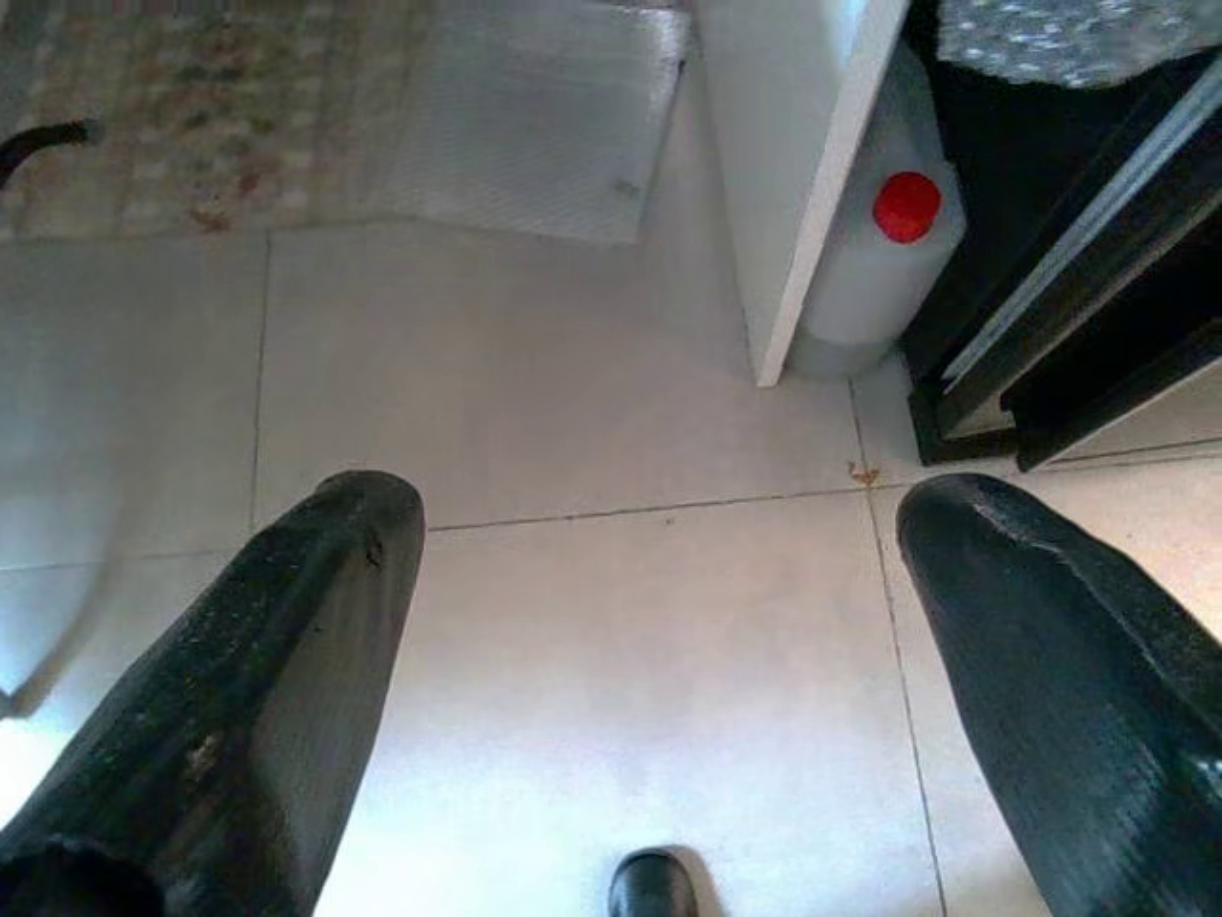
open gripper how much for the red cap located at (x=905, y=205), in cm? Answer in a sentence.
In reality, the red cap located at (x=905, y=205) is 3.8 centimeters wide.

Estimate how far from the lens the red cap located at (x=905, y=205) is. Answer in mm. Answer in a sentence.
The estimated depth of the red cap located at (x=905, y=205) from the camera is 499 millimeters.

